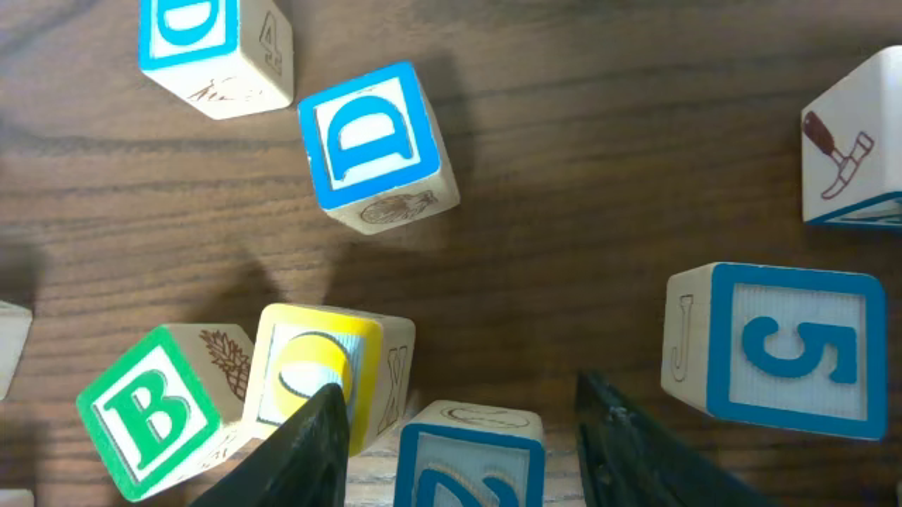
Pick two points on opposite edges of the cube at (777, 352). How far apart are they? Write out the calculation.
Actual span ≈ 2.9 cm
Opposite edges: (771, 425), (784, 268)
Apparent span = √((784 − 771)² + (425 − 268)²) = 158 px
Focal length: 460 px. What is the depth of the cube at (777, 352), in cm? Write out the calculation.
Depth = focal length × actual span / apparent span = 460 × 2.9 / 158 = 8.4 cm
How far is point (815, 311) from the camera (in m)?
0.082
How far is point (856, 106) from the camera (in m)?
0.095
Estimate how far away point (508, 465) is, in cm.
8.6
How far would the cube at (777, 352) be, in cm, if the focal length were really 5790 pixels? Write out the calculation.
Depth = focal length × actual span / apparent span = 5790 × 2.9 / 158 = 106.3 cm
